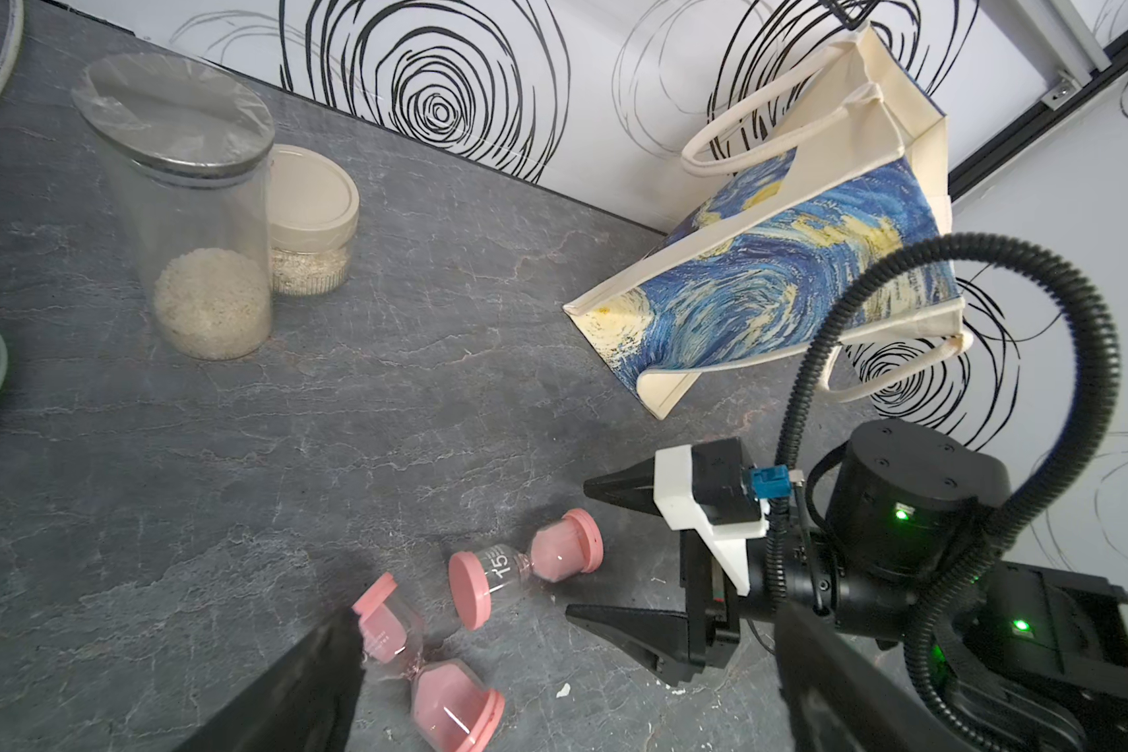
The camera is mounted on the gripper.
The depth of the tall jar at 181,124 is 197 mm.
The width across the tall jar at 181,124 works out to 73 mm.
Looking through the camera, the canvas bag is about 310 mm away.
